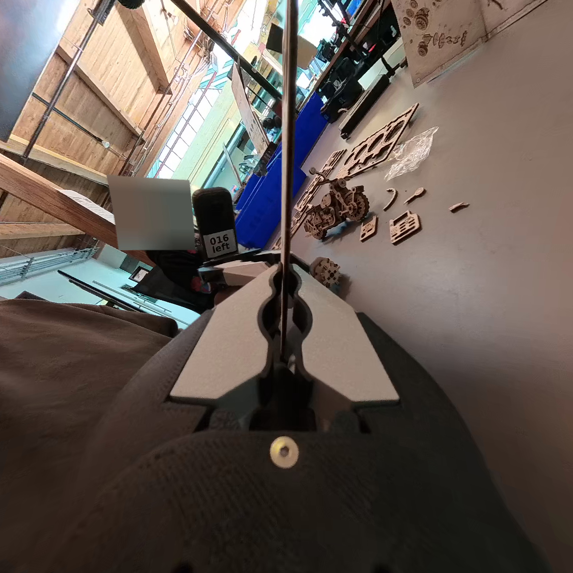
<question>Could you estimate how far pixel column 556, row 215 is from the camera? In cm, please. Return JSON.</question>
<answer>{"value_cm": 13.2}</answer>
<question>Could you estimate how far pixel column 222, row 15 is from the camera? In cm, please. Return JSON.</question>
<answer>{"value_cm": 491.2}</answer>
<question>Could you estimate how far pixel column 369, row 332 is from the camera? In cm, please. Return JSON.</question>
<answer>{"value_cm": 8.5}</answer>
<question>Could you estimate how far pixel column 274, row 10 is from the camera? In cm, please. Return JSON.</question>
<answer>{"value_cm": 497.8}</answer>
